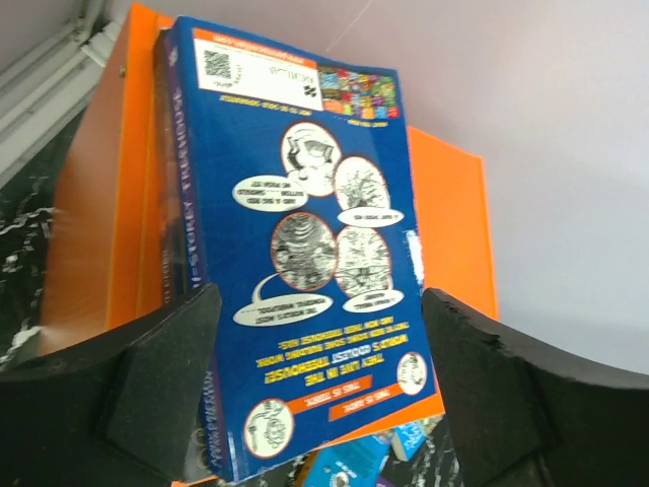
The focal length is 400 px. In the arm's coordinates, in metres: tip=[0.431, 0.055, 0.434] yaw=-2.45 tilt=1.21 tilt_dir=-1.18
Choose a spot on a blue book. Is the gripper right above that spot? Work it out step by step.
Blue book: pixel (304, 254)
Where the gripper would land: (271, 304)
Offset right in the image: about 0.015 m
Offset up in the image: about 0.025 m
Image right, in the arm's axes = (cos(yaw), sin(yaw)) = (cos(-2.45), sin(-2.45)) = (-0.770, -0.638)
Image up, in the arm's axes = (-sin(yaw), cos(yaw)) = (0.638, -0.770)
Move = offset right * image right + offset up * image up = 0.015 * (-0.770, -0.638) + 0.025 * (0.638, -0.770) = (0.004, -0.029) m
Goal = tip + move = (0.431, 0.055) + (0.004, -0.029) = (0.435, 0.026) m
Length of the move = sqrt(0.004^2 + (-0.029)^2) = 0.029 m
Lined up (within 0.02 m)? 0.029 >= 0.02, so no
